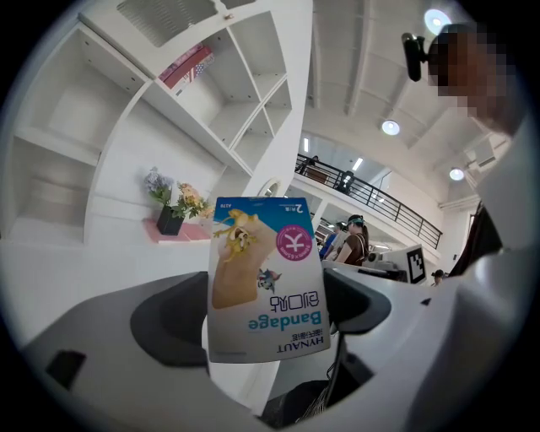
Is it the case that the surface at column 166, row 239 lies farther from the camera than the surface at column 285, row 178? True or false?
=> false
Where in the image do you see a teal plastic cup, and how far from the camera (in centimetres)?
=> This photo doesn't show any teal plastic cup.
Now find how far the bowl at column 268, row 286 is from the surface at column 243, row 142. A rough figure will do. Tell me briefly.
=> No bowl in view, so I can't say.
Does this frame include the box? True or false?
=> true
